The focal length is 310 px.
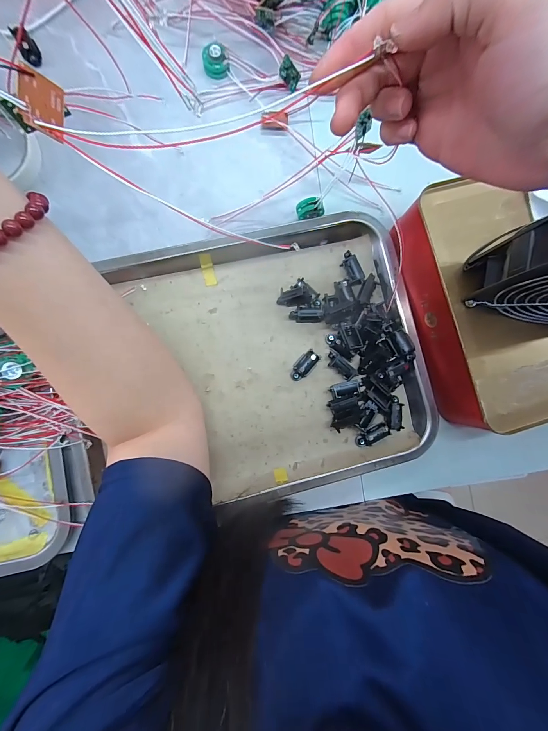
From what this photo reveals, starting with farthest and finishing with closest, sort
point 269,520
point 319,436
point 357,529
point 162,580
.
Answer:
point 319,436 → point 269,520 → point 357,529 → point 162,580

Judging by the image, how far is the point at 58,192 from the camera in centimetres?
32.6

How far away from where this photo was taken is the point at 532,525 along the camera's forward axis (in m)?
1.31

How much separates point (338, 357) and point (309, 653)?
9.06 inches

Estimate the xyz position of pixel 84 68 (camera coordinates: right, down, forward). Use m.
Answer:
(-0.200, -0.313, 0.329)

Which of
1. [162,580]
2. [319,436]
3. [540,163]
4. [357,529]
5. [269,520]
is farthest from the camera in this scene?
[319,436]

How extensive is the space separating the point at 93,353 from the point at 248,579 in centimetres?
17.4

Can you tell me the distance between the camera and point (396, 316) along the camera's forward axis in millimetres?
330

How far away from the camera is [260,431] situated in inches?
12.72

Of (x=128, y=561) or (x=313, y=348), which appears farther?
(x=313, y=348)

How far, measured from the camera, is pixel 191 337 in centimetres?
32.0

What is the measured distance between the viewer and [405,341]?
1.052ft

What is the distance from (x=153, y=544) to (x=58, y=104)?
25.1cm

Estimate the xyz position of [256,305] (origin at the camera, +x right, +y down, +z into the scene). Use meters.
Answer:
(-0.018, -0.063, 0.330)

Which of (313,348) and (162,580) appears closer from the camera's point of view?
(162,580)

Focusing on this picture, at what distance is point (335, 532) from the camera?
23.1 cm

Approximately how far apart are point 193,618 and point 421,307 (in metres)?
0.32

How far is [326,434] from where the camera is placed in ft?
1.08

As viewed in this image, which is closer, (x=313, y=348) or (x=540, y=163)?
(x=540, y=163)

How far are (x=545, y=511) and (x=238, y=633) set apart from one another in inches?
66.41

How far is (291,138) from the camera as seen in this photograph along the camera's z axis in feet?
1.12

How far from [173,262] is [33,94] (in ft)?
0.57

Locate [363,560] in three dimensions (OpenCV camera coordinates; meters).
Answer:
(0.058, 0.127, 0.203)
